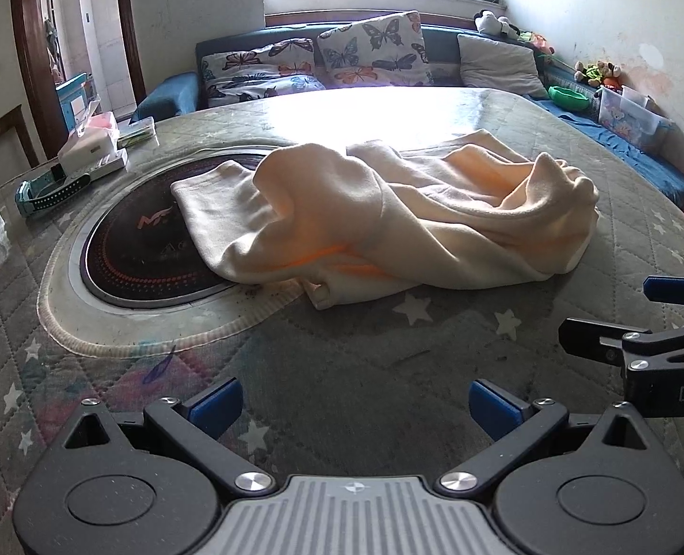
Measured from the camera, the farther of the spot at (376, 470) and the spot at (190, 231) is the spot at (190, 231).
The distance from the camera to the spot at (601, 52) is 148.3 centimeters.
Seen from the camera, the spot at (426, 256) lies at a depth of 19.2 centimeters.
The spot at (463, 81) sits 185.2 centimeters from the camera.
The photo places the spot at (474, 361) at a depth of 17.7 centimeters.
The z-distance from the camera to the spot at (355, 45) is 161.9 centimeters.
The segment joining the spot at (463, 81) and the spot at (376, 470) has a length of 227.6 centimeters.
